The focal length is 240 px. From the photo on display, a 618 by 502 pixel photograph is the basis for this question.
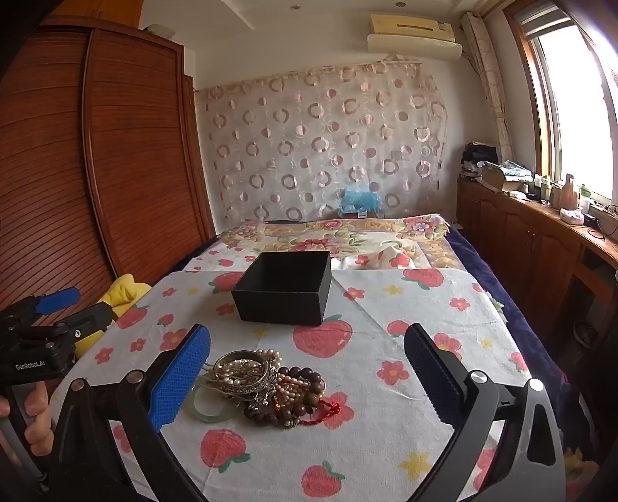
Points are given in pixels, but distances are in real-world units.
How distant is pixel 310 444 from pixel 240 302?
218 millimetres

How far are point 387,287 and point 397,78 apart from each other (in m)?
2.11

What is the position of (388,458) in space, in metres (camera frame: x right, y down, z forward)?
(0.071, 0.175, 0.147)

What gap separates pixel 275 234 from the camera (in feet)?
4.86

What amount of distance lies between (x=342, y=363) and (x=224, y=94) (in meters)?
2.49

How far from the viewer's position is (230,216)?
7.798 ft

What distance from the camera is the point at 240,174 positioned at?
2168 millimetres

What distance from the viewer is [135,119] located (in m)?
0.76

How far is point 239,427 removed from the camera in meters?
0.19

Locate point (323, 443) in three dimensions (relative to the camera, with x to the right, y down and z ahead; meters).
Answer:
(0.015, 0.169, 0.172)

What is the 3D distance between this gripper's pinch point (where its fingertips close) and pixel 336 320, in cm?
21.1

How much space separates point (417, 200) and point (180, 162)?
193.9 cm

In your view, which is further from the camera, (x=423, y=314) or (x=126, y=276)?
(x=126, y=276)

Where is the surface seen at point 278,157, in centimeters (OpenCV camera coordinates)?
(-27.1, -95.1, 204.8)

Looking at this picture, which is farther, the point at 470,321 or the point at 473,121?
the point at 473,121

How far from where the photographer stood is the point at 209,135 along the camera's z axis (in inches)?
79.28

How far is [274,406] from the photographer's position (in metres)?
0.20

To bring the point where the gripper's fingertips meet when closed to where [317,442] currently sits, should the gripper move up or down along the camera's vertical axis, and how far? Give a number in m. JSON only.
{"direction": "down", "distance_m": 0.132}

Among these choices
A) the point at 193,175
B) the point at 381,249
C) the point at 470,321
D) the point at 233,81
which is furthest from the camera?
the point at 233,81

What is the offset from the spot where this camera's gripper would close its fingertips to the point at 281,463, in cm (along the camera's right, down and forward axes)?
(-2.5, 14.6, 2.5)

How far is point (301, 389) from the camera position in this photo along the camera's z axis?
22.1 cm

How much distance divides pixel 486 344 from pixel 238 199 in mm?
2372

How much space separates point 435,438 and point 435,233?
126.6 cm

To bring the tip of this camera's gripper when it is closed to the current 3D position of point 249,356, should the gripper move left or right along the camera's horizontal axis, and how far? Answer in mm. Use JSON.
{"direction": "left", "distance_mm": 69}

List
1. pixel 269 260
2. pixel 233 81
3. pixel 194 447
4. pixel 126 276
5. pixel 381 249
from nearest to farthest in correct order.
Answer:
pixel 194 447 < pixel 269 260 < pixel 126 276 < pixel 381 249 < pixel 233 81

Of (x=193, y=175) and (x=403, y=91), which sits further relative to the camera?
(x=403, y=91)

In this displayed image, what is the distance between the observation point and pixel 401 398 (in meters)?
0.20
